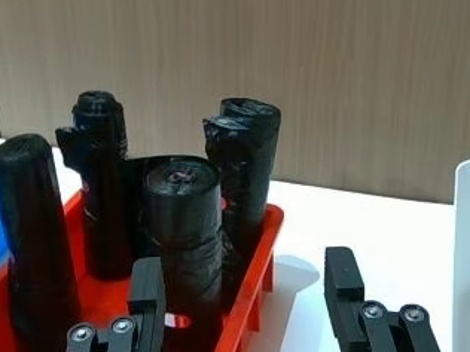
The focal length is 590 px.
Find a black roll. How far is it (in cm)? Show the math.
Position in the image: (43, 294)
Endpoints: (11, 253), (68, 245)
Apparent span = sqrt((68 - 11)**2 + (253 - 245)**2) = 58 px
True span ~ 3.7 cm
Distance = focal length * true span / apparent span = 590 * 3.7 / 58 = 37.6 cm
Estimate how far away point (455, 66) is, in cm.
55.4
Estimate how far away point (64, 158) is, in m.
0.459
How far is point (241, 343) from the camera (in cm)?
40.9
